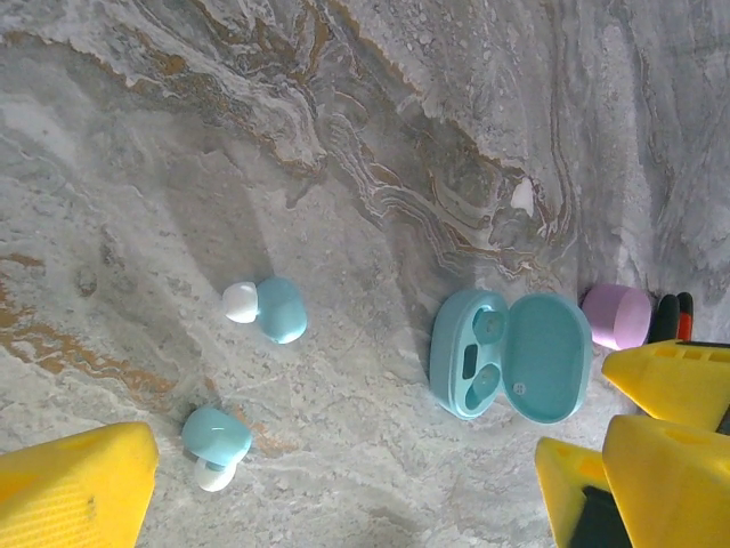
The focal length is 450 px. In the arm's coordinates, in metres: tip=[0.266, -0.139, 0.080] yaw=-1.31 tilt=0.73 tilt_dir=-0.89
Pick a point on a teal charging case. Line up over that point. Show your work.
Teal charging case: at (528, 351)
Where the gripper would land: (242, 354)
Offset right in the image ≈ 0.122 m
Offset up in the image ≈ -0.018 m
Image right, in the arm's axes = (cos(yaw), sin(yaw)) = (cos(-1.31), sin(-1.31)) = (0.258, -0.966)
Image up, in the arm's axes = (-sin(yaw), cos(yaw)) = (0.966, 0.258)
Move = offset right * image right + offset up * image up = 0.122 * (0.258, -0.966) + (-0.018) * (0.966, 0.258) = (0.014, -0.122) m
New position = tip + move = (0.266, -0.139) + (0.014, -0.122) = (0.280, -0.261) m
Length of the move = sqrt(0.014^2 + (-0.122)^2) = 0.123 m
Lined up already (within 0.02 m)? 0.123 >= 0.02, so no
